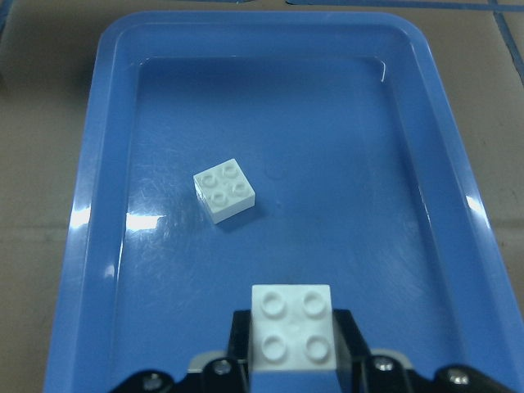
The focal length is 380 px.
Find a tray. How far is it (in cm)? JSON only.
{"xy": [326, 102], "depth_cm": 32.0}
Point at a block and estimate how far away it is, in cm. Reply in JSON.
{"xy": [223, 187], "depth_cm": 25.9}
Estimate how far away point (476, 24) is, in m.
0.373
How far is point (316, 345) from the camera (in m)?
0.140
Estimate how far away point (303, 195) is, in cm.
28.1
